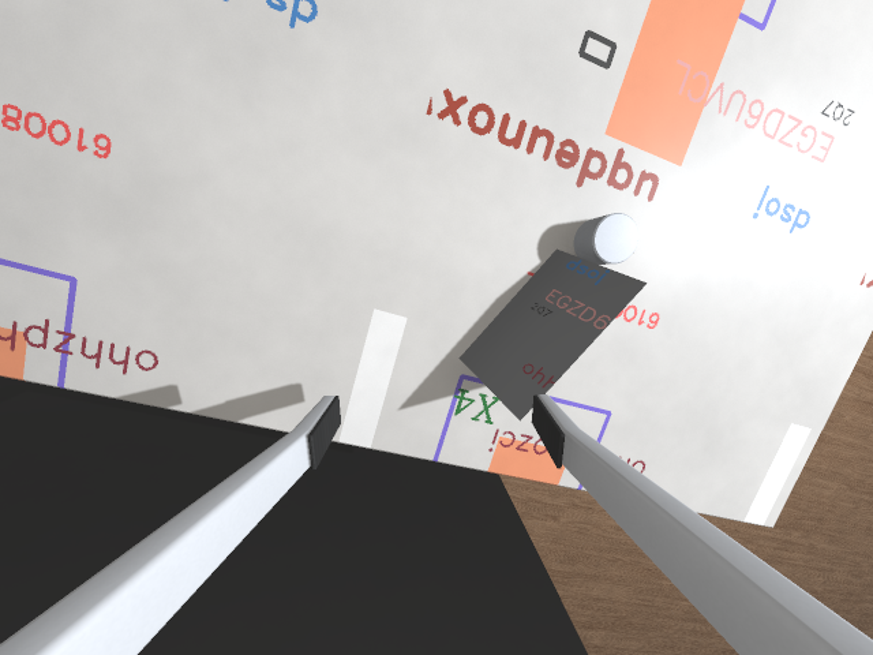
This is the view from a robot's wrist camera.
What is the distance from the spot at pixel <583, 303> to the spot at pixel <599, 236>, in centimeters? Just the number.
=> 4.6
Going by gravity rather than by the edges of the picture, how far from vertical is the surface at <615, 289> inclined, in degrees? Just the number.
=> 30
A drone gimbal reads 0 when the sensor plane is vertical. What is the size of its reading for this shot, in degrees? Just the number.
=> 77
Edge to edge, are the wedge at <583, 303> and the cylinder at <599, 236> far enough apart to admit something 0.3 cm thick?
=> yes
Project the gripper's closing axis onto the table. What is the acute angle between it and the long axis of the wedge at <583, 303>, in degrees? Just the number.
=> 48
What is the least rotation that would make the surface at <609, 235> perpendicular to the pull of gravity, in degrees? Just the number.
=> 0
